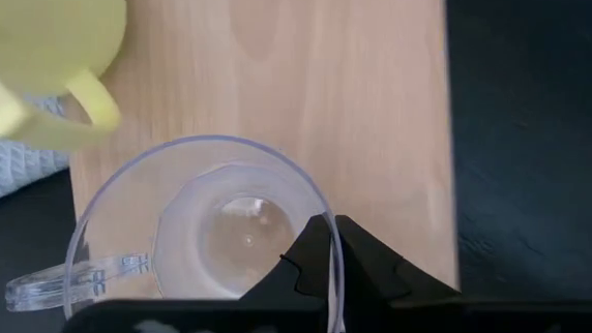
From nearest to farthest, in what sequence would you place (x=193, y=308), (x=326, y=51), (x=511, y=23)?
(x=193, y=308), (x=326, y=51), (x=511, y=23)

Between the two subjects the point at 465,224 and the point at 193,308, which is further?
the point at 465,224

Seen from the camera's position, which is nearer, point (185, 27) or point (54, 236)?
point (185, 27)

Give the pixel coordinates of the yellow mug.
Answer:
(36,56)

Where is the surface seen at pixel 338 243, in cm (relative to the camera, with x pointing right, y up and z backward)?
(1.1, -2.0, -8.7)

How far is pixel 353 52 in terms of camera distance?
168 mm

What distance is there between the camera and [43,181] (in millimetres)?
220

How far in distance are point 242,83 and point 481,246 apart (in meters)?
0.177

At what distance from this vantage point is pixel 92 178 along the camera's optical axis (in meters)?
0.176

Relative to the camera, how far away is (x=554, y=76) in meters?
0.203

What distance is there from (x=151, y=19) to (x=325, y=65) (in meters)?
0.092

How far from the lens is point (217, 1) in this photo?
16.9cm

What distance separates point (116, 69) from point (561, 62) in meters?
0.256

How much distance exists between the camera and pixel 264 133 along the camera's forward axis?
0.563 feet

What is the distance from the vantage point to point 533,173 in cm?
20.7

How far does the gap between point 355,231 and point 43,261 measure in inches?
9.22

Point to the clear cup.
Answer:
(203, 228)

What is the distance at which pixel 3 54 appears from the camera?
0.334 ft

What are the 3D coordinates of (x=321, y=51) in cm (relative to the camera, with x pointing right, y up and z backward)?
(1.3, 5.8, -16.8)
